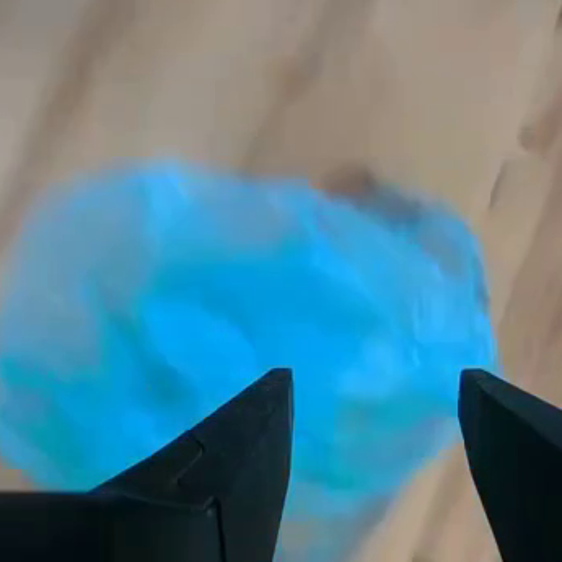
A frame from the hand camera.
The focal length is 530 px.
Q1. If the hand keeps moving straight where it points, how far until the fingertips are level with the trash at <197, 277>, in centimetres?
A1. 14.5 cm

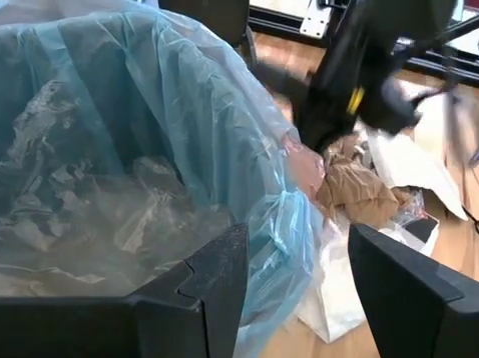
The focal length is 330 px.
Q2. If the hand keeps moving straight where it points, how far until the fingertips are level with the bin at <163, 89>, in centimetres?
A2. 6.0 cm

